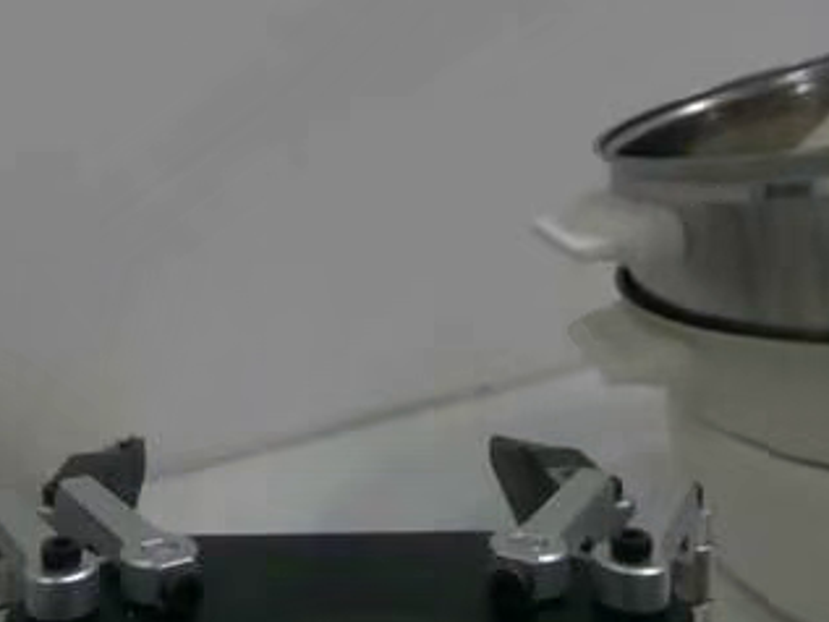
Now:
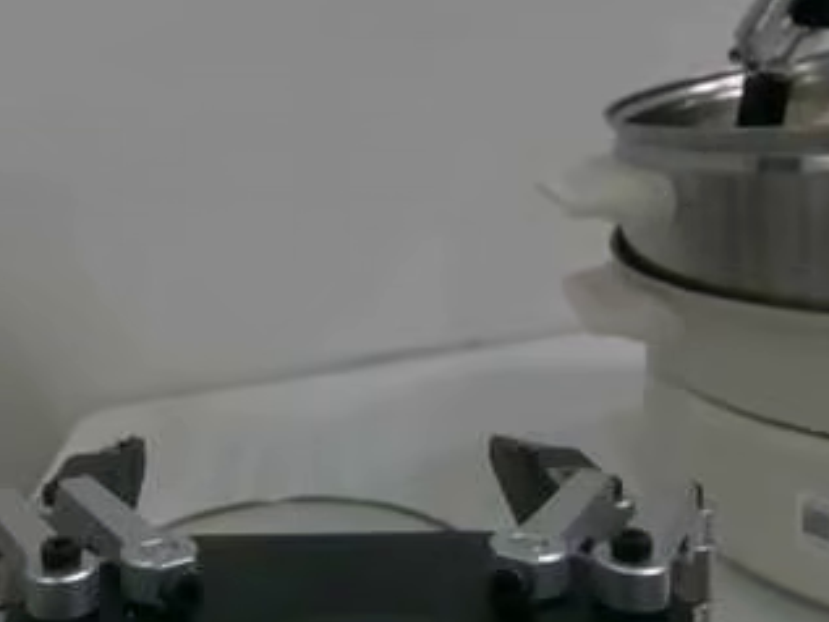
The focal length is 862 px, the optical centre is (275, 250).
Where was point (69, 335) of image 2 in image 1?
[62, 424]
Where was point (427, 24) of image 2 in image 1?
[400, 71]
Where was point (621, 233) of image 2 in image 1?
[627, 273]
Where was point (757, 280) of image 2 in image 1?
[779, 315]
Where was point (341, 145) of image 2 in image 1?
[324, 201]
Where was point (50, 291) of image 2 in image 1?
[39, 379]
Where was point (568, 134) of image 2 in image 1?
[555, 168]
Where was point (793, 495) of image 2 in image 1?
out of view
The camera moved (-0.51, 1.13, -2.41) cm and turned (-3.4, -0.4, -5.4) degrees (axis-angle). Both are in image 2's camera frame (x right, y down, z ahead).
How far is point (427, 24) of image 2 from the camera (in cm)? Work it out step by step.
In image 1: (400, 71)
Lens distortion: small
Corrected for the turn = (400, 71) rotated by (3.4, 0.4, 5.4) degrees = (427, 30)
Shift in y = 30 − 24 = 6 px, too small to triangulate
Depth by eye ≈ 69.7 cm
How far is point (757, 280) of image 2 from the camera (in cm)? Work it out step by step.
In image 1: (779, 315)
Lens distortion: small
Corrected for the turn = (779, 315) rotated by (3.4, 0.4, 5.4) degrees = (779, 311)
Shift in y = 311 − 280 = 31 px
Pixels from centre = 311 − 250 = 61 px
Depth = (focal length × move down − pixels from centre × move ahead) ÷ shift = (862 × 1.13 − 61 × (-2.41)) ÷ 31 = (974.06 − (-147.01)) ÷ 31 = 1121.07 ÷ 31 = 36.2 cm
